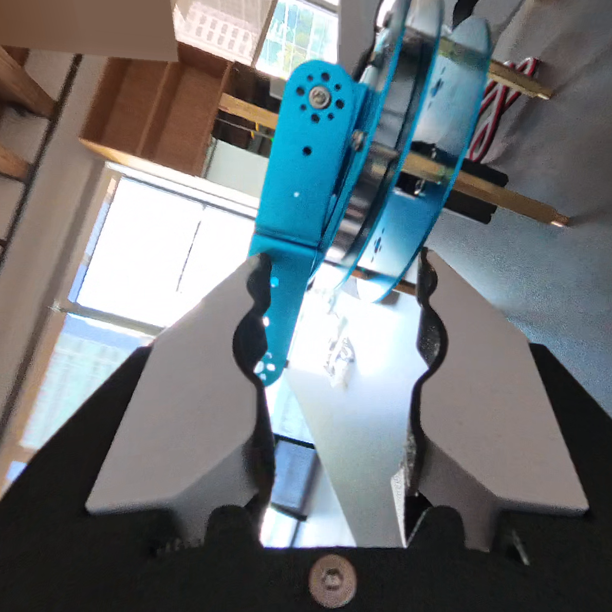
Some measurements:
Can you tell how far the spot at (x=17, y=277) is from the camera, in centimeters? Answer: 323.7 centimeters from the camera.
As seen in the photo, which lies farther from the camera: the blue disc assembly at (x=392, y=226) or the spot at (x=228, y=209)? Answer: The spot at (x=228, y=209) lies farther out.
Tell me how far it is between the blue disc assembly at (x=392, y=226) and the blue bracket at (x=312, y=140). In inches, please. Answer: Approximately 1.5 inches.
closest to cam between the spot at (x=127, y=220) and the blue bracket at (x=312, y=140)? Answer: The blue bracket at (x=312, y=140), I think.
